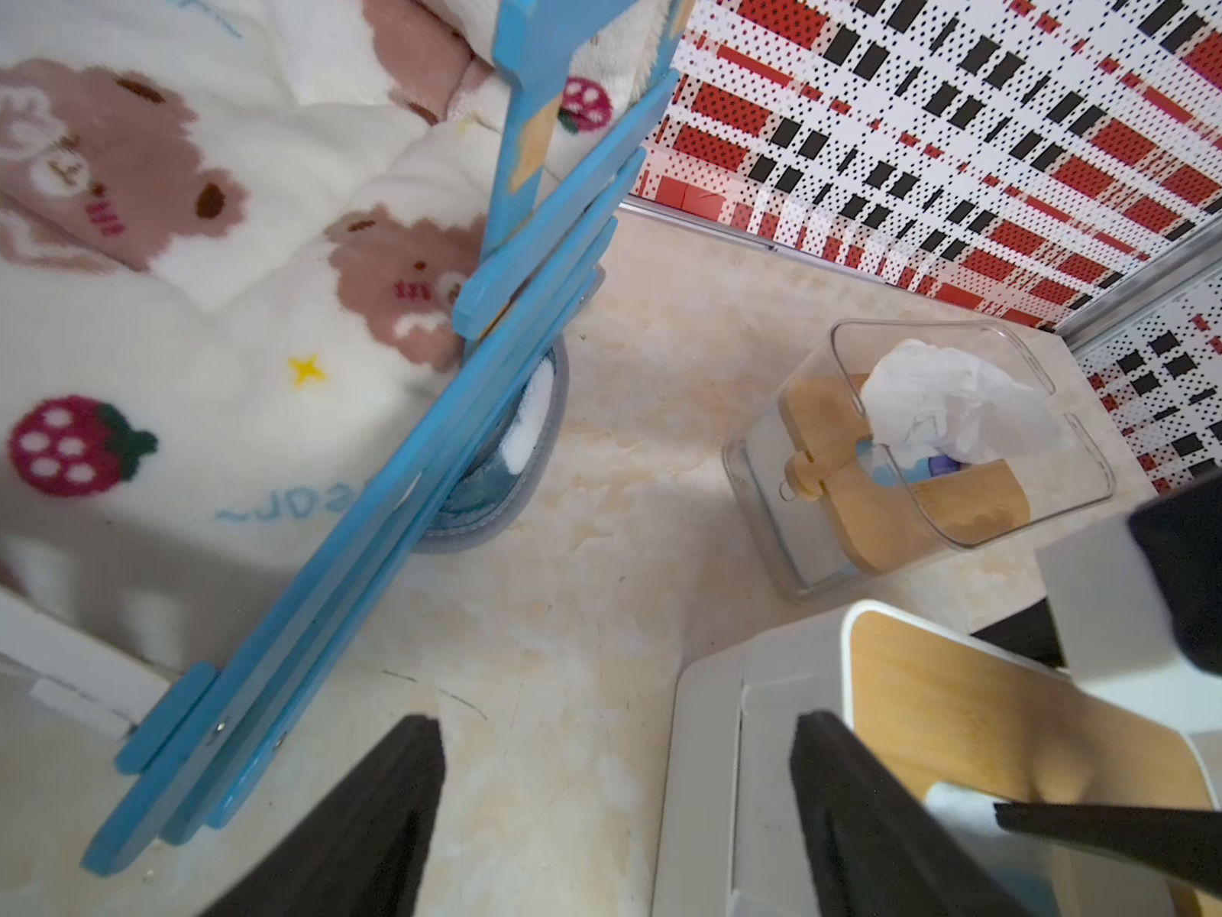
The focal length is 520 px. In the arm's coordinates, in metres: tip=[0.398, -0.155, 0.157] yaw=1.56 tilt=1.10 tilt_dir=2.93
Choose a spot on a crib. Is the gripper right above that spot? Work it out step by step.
Crib: at (205, 724)
Where the gripper would land: (481, 785)
Gap right in the image ≈ -0.076 m
Gap up in the image ≈ 0.004 m
Image right, in the arm's axes = (cos(yaw), sin(yaw)) = (cos(1.56), sin(1.56)) = (0.011, 1.000)
Image up, in the arm's axes = (-sin(yaw), cos(yaw)) = (-1.000, 0.011)
Move = gap right × image right + gap up × image up = -0.076 × (0.011, 1.000) + 0.004 × (-1.000, 0.011) = (-0.005, -0.076) m
New position = tip + move = (0.398, -0.155) + (-0.005, -0.076) = (0.393, -0.231) m
Distance to move = √((-0.005)² + (-0.076)²) = 0.076 m
Lined up (within 0.02 m)? 0.076 ≥ 0.02, so no
